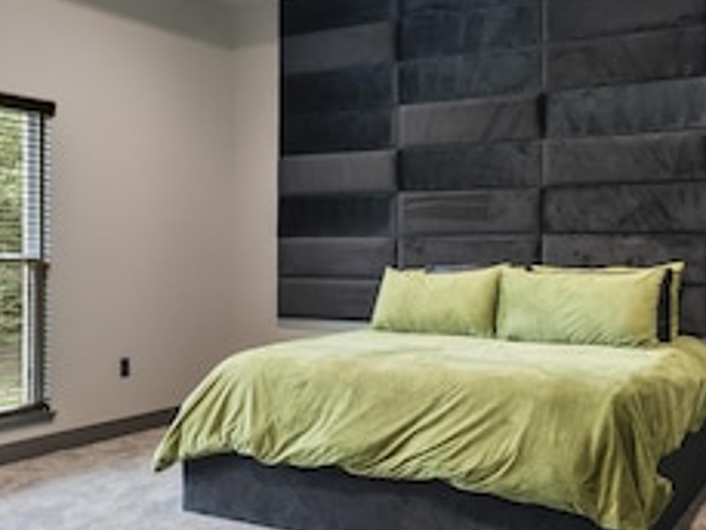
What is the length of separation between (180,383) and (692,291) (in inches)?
119

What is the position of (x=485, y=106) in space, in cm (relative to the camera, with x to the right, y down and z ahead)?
(74, -89, 503)

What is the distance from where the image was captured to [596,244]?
4709mm

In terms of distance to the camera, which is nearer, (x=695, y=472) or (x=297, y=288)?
(x=695, y=472)

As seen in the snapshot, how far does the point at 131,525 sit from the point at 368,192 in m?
2.58

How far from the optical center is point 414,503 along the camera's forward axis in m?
3.18

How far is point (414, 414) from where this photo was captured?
3.17m

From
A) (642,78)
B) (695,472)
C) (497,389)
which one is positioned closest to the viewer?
(497,389)

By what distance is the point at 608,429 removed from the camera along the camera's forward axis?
2.82 meters

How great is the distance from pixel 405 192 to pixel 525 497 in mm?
2687

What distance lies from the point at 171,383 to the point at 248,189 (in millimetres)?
1359

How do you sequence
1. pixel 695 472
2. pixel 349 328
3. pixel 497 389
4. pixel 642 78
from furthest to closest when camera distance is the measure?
pixel 349 328 > pixel 642 78 > pixel 695 472 > pixel 497 389

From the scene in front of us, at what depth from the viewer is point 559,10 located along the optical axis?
4800mm

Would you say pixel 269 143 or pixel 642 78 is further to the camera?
pixel 269 143

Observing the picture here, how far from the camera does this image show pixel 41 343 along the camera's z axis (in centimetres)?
471

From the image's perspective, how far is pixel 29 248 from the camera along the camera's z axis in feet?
15.4

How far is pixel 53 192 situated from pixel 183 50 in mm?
1361

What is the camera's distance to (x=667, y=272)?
4310 mm

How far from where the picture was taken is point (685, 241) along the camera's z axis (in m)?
4.49

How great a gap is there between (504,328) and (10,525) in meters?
2.35

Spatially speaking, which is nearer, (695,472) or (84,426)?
(695,472)

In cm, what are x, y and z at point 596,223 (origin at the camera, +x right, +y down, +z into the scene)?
(128, -22, 471)

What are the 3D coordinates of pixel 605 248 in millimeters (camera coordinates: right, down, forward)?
(1317, -90, 4686)
